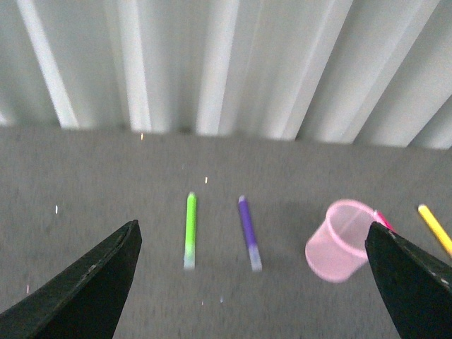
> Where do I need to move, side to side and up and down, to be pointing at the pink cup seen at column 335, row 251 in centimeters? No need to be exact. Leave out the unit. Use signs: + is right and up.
+14, -21
